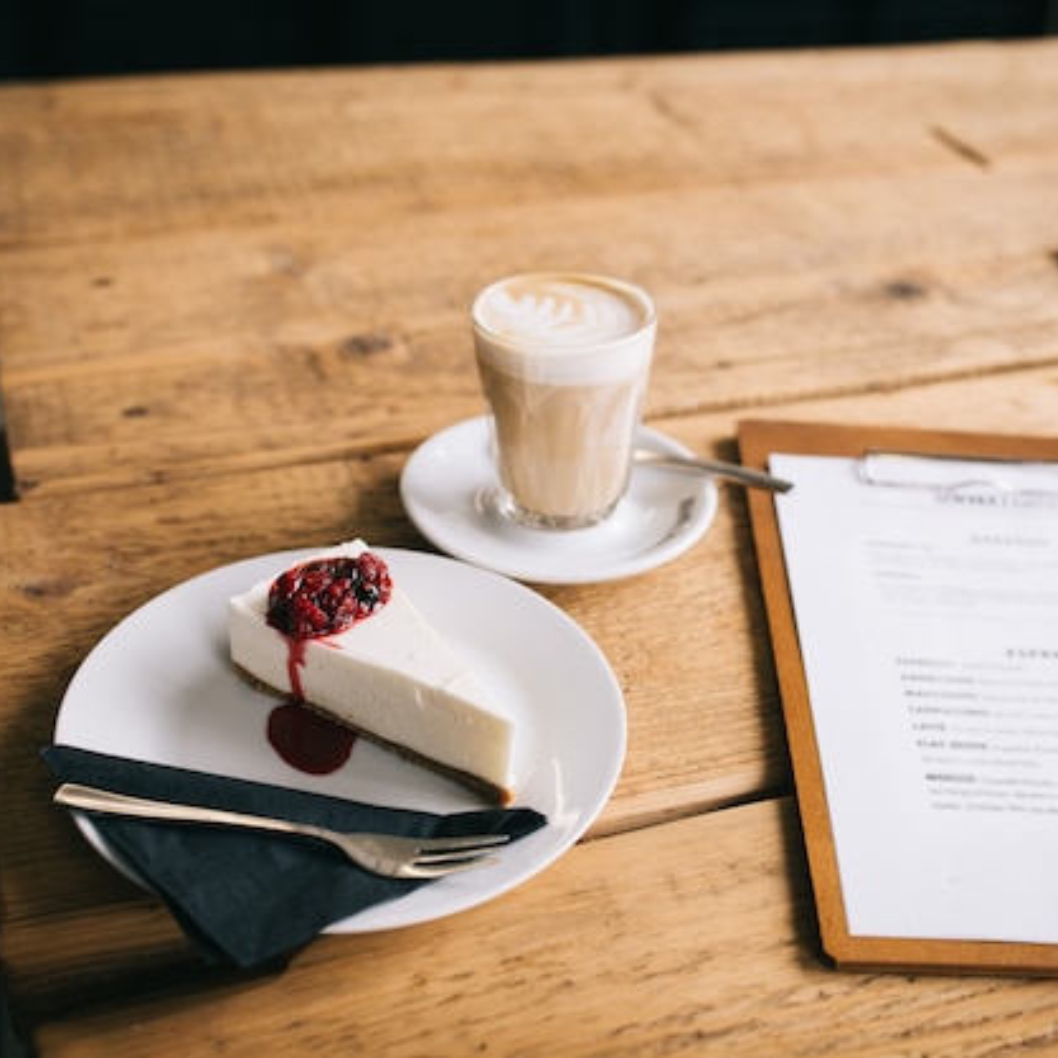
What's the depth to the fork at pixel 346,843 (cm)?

about 64.0 cm

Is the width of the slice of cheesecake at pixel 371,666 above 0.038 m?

yes

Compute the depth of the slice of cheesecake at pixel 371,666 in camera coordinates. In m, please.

about 0.697 m

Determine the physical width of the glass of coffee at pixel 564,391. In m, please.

about 0.069 m

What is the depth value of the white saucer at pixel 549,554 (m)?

about 0.803 m

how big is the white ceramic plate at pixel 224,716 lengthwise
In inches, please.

about 7.9 in

